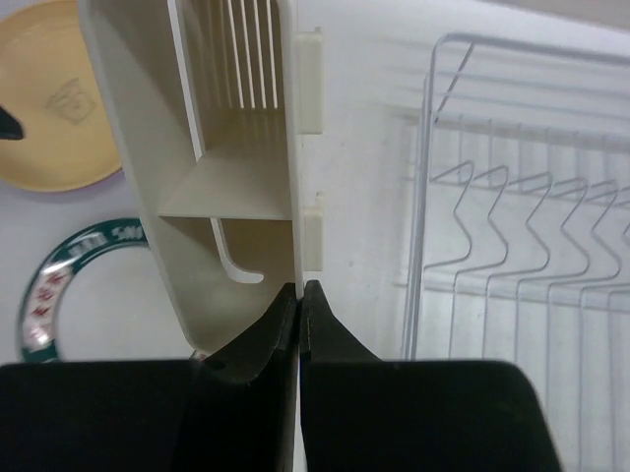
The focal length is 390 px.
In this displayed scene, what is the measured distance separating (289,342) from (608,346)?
418mm

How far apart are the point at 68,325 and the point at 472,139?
1.424 feet

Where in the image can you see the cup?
(227, 188)

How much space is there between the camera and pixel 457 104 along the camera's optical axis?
420mm

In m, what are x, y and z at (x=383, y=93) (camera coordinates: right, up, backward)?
(0.072, 0.156, -0.418)

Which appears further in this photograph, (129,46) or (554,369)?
(554,369)

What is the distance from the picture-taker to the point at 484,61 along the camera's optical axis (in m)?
0.43

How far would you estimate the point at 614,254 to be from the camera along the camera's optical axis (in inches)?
15.39

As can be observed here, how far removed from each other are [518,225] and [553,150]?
9.6 cm

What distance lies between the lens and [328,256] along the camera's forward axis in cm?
38.1

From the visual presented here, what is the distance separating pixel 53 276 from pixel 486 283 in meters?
0.40

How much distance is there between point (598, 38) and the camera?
0.44 m

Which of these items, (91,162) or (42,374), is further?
(91,162)

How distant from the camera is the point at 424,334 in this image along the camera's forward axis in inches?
14.62

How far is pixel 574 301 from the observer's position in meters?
0.38

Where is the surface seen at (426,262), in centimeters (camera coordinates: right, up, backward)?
(10.9, -2.3, -38.5)

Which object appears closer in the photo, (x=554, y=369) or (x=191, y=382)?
(x=191, y=382)

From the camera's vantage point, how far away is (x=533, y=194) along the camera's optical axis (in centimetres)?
40.4
